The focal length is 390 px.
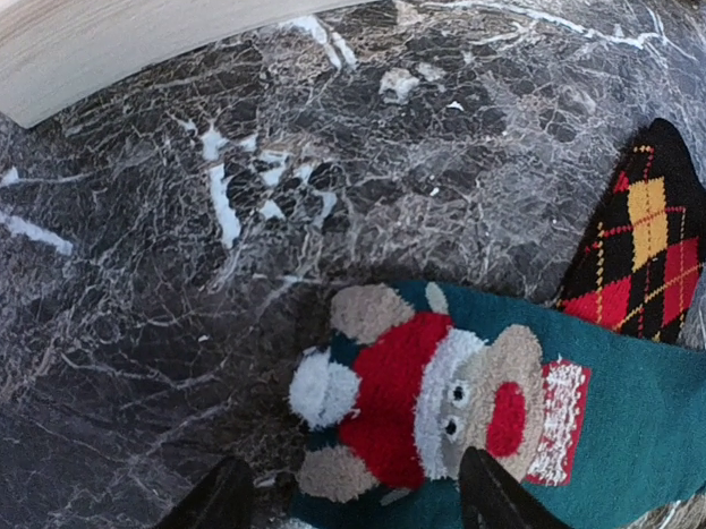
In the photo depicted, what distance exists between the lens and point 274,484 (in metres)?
0.11

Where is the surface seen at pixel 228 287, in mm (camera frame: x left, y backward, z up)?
(37, -111, -7)

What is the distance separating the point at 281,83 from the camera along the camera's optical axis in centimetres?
11.9

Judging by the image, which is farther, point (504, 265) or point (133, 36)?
point (504, 265)

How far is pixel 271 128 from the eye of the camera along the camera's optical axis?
0.12 m

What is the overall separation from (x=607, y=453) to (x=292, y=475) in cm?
11.0

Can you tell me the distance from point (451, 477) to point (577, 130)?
143 mm

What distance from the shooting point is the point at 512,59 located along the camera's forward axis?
139 mm

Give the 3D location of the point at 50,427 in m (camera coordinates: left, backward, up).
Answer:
(0.101, -0.094, -0.054)

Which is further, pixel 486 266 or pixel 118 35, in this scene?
pixel 486 266

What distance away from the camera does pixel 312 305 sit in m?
0.12

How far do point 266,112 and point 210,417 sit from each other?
97 mm

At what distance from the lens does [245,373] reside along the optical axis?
10.9 cm

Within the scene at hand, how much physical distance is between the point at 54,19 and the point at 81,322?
0.09m

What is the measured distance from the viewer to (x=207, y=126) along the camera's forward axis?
0.11 m

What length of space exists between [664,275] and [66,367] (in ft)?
0.79

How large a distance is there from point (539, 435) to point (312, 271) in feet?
0.28

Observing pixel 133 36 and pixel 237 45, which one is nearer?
pixel 133 36

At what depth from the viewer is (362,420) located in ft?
0.33

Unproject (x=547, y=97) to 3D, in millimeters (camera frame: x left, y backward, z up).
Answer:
(-82, -140, 70)

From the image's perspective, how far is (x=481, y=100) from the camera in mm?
133
